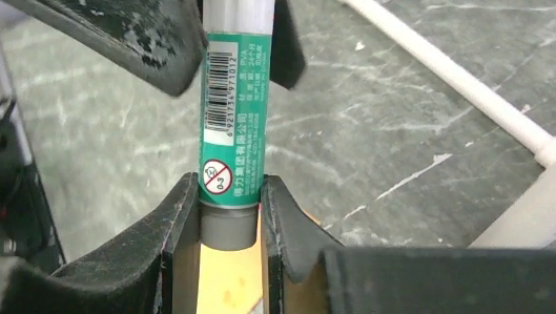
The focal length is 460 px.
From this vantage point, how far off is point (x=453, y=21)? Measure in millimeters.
594 mm.

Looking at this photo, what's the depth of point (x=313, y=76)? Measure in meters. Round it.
0.58 m.

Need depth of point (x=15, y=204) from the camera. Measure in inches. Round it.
21 in.

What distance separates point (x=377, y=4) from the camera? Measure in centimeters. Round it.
59 cm.

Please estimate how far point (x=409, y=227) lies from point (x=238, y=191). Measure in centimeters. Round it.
40 cm.

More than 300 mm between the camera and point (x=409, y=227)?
Yes.

